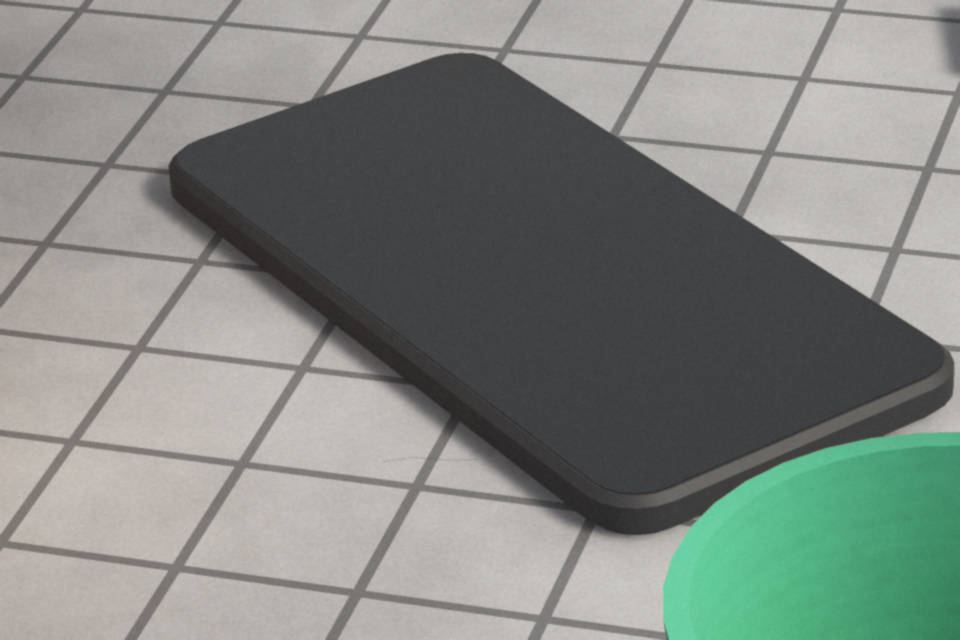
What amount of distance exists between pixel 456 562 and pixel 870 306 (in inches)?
3.89

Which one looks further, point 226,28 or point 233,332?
point 226,28

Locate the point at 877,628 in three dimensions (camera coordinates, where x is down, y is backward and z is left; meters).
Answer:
(0.038, -0.449, -0.049)

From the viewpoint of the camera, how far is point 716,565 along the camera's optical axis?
0.427 meters

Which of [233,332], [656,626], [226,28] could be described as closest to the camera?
[656,626]

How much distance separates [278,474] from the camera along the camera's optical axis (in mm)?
643

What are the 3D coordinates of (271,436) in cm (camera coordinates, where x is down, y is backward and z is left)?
(2.1, -65.4, 3.7)

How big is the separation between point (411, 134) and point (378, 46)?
0.057m

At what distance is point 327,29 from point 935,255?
16.0cm

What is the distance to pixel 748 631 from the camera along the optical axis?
1.434 feet

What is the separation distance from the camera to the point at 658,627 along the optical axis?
59.9 cm

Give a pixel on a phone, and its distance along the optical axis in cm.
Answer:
[559, 289], 67.6 cm

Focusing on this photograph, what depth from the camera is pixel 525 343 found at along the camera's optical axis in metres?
0.660

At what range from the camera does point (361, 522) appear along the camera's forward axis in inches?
24.77

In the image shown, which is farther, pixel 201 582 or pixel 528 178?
pixel 528 178

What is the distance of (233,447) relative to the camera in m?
0.651

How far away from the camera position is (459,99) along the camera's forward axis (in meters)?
0.742
